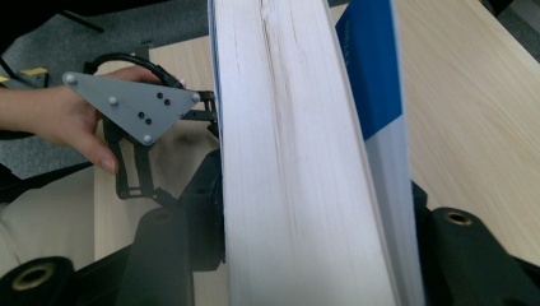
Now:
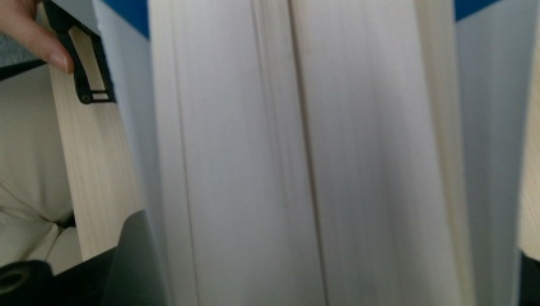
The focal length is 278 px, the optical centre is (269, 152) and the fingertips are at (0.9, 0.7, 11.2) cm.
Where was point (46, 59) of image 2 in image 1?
[98, 163]
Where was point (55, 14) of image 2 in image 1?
[110, 128]
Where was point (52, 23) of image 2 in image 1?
[107, 136]
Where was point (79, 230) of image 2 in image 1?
out of view
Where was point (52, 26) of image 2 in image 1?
[106, 138]
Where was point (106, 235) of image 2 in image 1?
out of view
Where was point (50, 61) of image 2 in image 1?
[101, 165]
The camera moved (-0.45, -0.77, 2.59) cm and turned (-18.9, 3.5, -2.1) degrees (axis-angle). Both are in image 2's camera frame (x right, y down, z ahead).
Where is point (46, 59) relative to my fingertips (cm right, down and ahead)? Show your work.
Same point in image 1: (98, 163)
Lens distortion: small
With the camera's turn undone = (98, 163) rotated by (18.9, -3.5, 2.1) degrees = (66, 60)
Shift in x = 66 - 46 = 20 px
Pixels from centre = 66 - 269 = -203 px
Depth = (focal length · move right - pixels from centre · move ahead) / shift = (278 · (-0.45) - (-203) · 2.59) / 20 = (-125.1 - (-525.77)) / 20 = 400.67 / 20 = 20.0 cm
Right of the camera ≈ -16.2 cm
Down from the camera ≈ -6.8 cm
From the fingertips = (right, down, depth) - fingertips = (-16.2, -6.8, 20.0) - (0.9, 0.7, 11.2) = (-17.1, -7.5, 8.8) cm
Between the fingers? no
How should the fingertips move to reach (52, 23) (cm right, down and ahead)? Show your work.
Same point in image 1: (107, 136)
Lens distortion: small
With the camera's turn undone = (107, 136) rotated by (18.9, -3.5, 2.1) degrees = (71, 28)
Shift in x = 71 - 52 = 19 px
Pixels from centre = 71 - 269 = -198 px
Depth = (focal length · move right - pixels from centre · move ahead) / shift = (278 · (-0.45) - (-198) · 2.59) / 19 = (-125.1 - (-512.82)) / 19 = 387.72 / 19 = 20.4 cm
Right of the camera ≈ -16.1 cm
Down from the camera ≈ -9.6 cm
From the fingertips = (right, down, depth) - fingertips = (-16.1, -9.6, 20.4) - (0.9, 0.7, 11.2) = (-17.0, -10.3, 9.2) cm
Between the fingers? no
